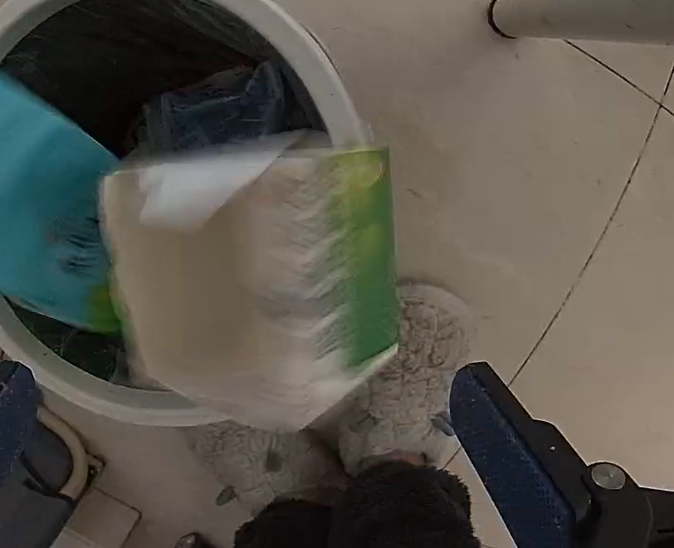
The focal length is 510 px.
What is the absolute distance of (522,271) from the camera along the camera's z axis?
49.0 cm

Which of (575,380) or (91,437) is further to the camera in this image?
(91,437)

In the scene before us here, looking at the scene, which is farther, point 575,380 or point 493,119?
point 575,380

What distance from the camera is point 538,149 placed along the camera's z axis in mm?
448

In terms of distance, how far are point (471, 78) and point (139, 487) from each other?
25.82 inches

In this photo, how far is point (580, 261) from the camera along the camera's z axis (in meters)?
0.481

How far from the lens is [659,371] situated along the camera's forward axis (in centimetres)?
51.7

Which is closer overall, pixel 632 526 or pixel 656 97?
pixel 632 526

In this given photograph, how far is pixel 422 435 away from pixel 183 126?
0.356m

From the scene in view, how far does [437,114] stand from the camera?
44.5cm

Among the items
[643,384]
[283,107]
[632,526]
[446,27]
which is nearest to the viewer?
[632,526]

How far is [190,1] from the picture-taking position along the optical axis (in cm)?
20.6

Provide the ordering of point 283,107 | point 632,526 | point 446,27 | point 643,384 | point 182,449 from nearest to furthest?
point 632,526 → point 283,107 → point 446,27 → point 643,384 → point 182,449

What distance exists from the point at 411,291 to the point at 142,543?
580 millimetres

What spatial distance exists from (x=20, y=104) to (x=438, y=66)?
1.147 ft

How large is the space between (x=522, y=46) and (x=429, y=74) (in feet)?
0.308

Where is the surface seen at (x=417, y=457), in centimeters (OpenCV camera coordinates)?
(8.3, 18.0, 48.2)

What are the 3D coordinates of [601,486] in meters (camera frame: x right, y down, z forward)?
(0.046, 0.036, 0.073)

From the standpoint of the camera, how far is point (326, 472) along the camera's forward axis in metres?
0.527

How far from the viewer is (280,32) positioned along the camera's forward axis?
18.9 cm

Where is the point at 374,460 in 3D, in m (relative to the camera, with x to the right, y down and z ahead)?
(0.042, 0.182, 0.482)

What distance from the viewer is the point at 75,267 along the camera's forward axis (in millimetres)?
245

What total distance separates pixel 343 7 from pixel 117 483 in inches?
26.40
